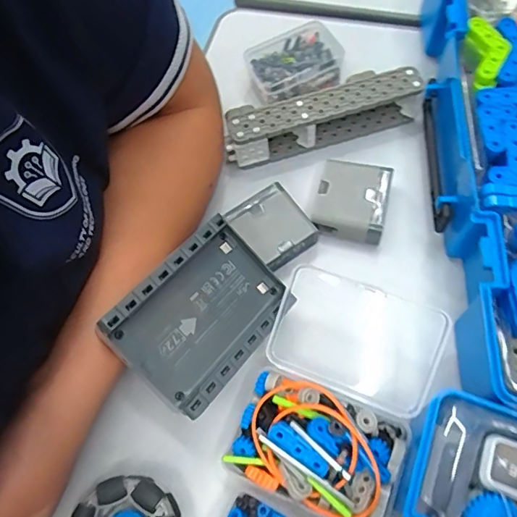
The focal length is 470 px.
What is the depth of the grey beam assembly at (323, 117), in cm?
37.4
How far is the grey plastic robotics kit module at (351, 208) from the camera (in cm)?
34.4
